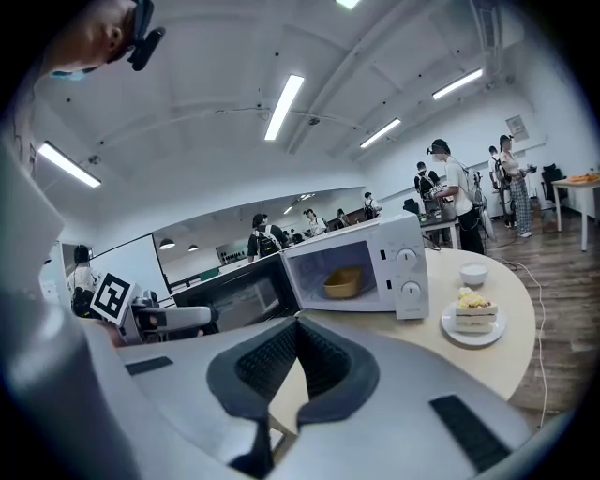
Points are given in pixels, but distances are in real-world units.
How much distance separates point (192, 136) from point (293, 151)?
2401 millimetres

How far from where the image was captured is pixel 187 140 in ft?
6.36

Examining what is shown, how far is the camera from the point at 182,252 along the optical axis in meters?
4.00

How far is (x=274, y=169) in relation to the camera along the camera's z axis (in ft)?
10.58

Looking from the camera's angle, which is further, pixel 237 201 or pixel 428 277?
pixel 237 201

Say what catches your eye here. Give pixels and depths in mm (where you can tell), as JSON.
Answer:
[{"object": "yellow food container", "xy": [342, 280], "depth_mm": 536}, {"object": "small white bowl", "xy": [472, 273]}, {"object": "microwave door", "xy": [230, 295], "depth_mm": 368}, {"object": "white microwave", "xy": [398, 258], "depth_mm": 246}]

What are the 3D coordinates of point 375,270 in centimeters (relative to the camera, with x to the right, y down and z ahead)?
(18.5, 6.1, 32.3)

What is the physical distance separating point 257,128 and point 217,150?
101.8 centimetres

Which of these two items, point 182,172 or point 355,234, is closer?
point 355,234

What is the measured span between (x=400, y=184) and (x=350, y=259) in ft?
14.98

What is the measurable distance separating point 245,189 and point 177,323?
10.673ft

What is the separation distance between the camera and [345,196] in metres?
5.34

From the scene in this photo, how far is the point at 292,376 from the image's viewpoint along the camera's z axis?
241 mm

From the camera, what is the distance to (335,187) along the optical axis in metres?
4.04

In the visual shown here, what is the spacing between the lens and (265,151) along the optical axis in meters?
3.12

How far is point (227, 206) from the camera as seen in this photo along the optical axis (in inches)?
107.42

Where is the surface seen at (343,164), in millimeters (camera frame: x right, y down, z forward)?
(1451, -2728, 4279)
